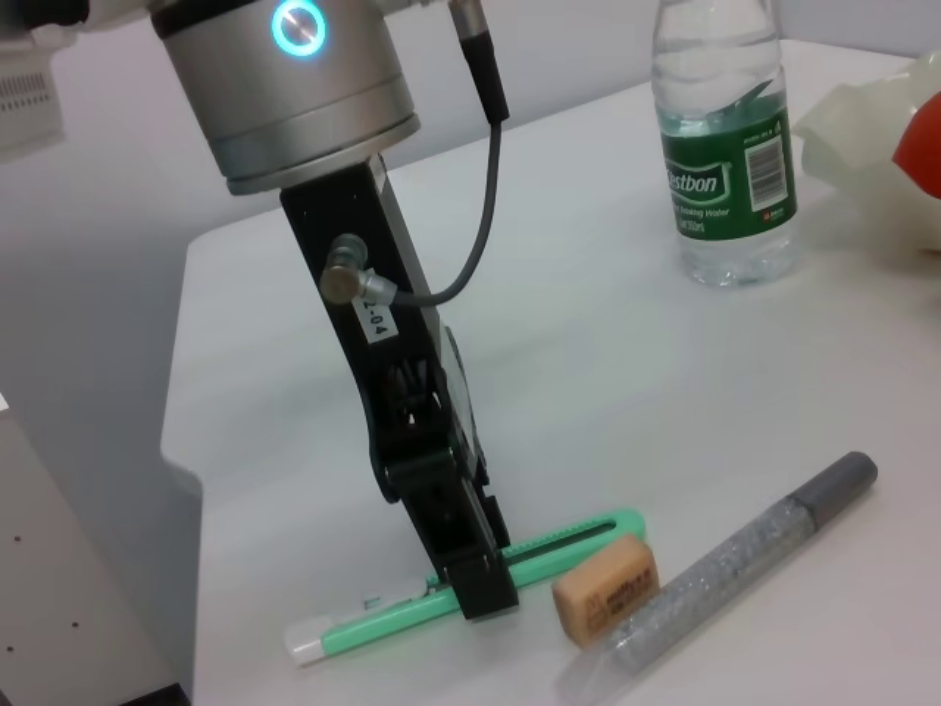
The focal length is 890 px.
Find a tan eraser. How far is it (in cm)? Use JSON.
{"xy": [606, 587], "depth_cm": 26.8}
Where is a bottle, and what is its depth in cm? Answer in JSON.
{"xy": [725, 138], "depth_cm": 41.5}
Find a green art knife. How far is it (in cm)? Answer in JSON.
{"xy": [547, 564], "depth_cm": 30.6}
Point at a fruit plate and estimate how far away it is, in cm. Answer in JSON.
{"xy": [869, 127], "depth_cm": 49.6}
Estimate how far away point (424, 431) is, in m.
0.254
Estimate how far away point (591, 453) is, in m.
0.365
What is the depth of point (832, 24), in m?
0.806
